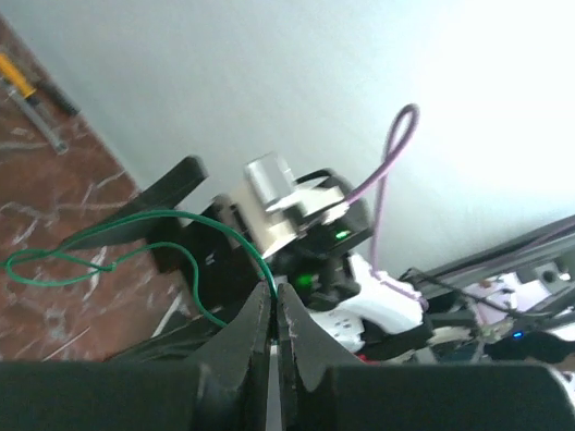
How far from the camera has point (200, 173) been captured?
32.1cm

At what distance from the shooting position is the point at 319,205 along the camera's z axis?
31.2 cm

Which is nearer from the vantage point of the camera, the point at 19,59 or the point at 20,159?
the point at 20,159

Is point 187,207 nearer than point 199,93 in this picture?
No

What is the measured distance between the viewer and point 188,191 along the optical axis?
1.084 ft

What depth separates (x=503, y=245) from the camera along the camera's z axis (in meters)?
0.774

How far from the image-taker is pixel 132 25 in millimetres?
729

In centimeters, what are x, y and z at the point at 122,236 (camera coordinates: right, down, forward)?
(-13.5, 1.7, 34.2)

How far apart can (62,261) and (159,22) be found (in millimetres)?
423

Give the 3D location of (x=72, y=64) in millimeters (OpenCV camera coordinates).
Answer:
(-391, -274, 769)

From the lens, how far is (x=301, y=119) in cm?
75.0

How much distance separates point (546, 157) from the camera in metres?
0.692

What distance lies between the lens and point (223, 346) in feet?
0.278

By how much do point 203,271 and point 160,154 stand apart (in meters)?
0.549

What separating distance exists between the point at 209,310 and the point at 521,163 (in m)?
0.598

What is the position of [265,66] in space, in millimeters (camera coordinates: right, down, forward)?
(-38, -248, 720)

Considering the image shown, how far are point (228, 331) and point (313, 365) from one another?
0.027 m

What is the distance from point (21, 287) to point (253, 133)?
44.7 cm

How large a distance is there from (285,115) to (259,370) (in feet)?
2.323

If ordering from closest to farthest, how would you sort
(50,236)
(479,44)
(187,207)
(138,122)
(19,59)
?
1. (50,236)
2. (479,44)
3. (19,59)
4. (138,122)
5. (187,207)

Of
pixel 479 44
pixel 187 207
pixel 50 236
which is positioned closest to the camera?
pixel 50 236

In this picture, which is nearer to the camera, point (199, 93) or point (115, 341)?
point (115, 341)

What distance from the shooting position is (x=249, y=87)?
741mm
